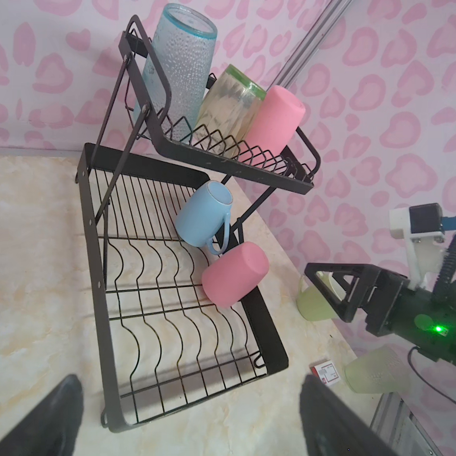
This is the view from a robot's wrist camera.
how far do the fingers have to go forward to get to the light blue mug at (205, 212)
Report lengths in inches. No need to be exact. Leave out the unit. 15
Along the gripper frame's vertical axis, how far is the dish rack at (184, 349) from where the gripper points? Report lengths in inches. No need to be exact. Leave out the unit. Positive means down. 9
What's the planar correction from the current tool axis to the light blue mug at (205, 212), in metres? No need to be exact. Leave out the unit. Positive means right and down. 0.03, 0.09
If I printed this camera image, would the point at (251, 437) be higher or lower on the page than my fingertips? lower
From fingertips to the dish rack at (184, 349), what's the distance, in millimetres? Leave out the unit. 323
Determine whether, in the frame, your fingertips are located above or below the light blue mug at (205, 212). below
